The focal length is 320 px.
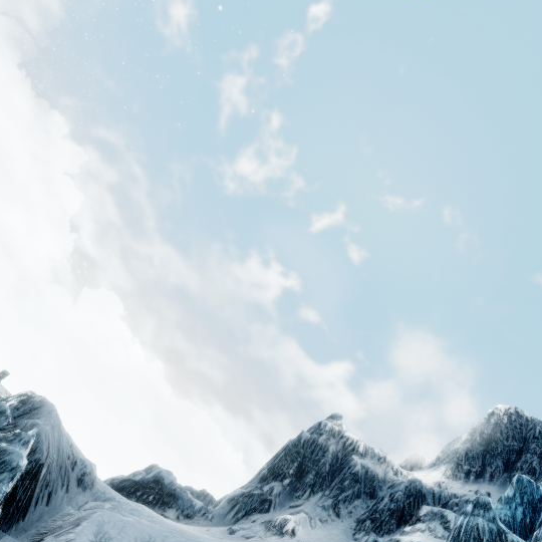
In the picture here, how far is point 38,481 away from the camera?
8.03 meters

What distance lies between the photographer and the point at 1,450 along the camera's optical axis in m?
6.40

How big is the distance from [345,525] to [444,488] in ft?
28.4

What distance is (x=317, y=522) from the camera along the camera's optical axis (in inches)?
655

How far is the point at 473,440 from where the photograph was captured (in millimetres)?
26037

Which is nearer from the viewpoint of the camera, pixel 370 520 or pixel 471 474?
pixel 370 520

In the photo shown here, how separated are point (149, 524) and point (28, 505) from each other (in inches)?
170

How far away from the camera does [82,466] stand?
1101cm

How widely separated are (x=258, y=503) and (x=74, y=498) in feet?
39.8

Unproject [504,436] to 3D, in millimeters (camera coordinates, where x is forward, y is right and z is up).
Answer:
(25567, 18243, -13111)

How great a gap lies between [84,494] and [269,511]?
11500 millimetres

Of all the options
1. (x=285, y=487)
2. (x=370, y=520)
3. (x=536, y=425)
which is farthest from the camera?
(x=536, y=425)

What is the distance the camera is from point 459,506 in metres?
17.2

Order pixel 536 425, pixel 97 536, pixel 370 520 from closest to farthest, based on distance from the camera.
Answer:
1. pixel 97 536
2. pixel 370 520
3. pixel 536 425

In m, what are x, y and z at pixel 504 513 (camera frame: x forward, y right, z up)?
(11.51, 8.28, -8.71)

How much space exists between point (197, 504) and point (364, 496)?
33.1 feet

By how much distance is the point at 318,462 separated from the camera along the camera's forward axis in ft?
72.2

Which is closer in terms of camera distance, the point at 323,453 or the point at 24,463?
the point at 24,463

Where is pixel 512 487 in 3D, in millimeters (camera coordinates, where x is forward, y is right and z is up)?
(12401, 9199, -8349)

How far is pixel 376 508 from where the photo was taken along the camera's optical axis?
1709cm

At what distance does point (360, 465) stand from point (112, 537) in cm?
1872

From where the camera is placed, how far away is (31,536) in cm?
713
